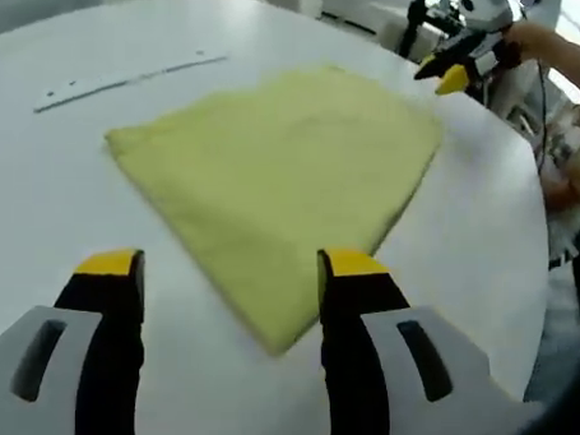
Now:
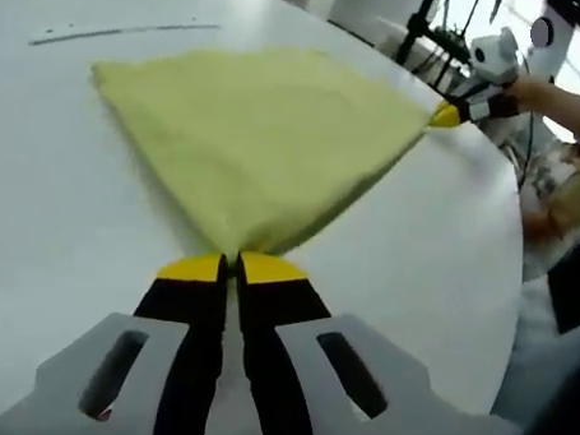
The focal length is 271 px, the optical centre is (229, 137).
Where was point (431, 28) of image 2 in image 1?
[431, 14]
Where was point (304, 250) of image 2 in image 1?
hidden
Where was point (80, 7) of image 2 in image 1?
[78, 55]
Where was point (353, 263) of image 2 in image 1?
hidden
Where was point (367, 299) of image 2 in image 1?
hidden
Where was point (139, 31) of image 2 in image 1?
[146, 78]
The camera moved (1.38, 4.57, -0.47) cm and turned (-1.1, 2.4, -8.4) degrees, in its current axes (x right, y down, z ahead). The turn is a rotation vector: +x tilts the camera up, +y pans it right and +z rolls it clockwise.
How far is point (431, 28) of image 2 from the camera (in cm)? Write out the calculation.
Same point in image 1: (431, 14)
Lens distortion: too large to triangulate
Estimated depth ~ 58.7 cm
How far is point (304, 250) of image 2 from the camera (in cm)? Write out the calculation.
Same point in image 1: hidden, so can't triangulate
Estimated depth ~ 14.0 cm
